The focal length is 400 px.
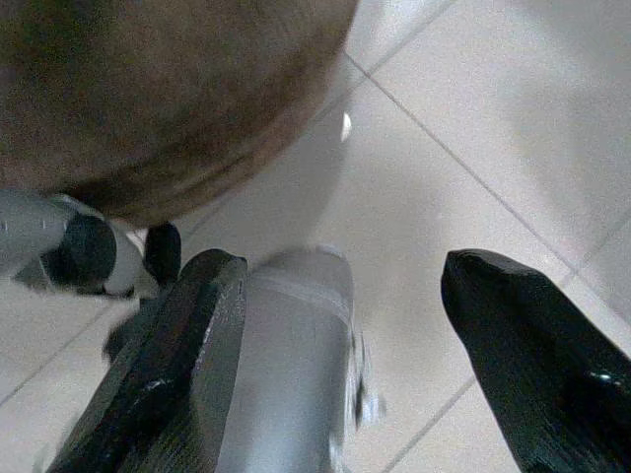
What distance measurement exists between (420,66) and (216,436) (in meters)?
0.837

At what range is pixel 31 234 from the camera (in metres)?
0.348

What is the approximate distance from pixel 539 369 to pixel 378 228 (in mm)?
685

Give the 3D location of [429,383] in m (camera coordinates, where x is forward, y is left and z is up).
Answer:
(0.695, -0.199, -0.262)

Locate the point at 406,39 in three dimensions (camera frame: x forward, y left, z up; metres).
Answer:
(0.801, -0.184, 0.387)

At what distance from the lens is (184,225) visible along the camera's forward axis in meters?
0.754

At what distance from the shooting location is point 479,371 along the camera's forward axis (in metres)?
0.087

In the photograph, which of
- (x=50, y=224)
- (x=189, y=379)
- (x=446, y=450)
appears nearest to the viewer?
(x=189, y=379)

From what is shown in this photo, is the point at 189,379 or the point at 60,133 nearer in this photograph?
the point at 189,379

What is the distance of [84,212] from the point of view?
1.431 ft

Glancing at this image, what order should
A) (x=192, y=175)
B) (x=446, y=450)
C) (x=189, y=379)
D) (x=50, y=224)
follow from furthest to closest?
(x=446, y=450), (x=192, y=175), (x=50, y=224), (x=189, y=379)

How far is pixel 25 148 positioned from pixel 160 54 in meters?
0.164

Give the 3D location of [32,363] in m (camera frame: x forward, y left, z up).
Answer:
(0.719, 0.507, -0.234)

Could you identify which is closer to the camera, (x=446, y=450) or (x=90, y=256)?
(x=90, y=256)

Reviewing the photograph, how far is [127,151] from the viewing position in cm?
42.7

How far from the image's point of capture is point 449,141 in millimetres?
766

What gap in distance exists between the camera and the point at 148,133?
0.425 m

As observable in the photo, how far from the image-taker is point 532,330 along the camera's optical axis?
0.065 m

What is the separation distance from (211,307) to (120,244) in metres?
0.447

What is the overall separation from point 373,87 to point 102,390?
0.801 metres

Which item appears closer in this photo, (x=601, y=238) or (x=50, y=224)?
(x=50, y=224)

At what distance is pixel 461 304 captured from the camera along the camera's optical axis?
9.3 cm

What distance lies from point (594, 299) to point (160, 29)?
793mm
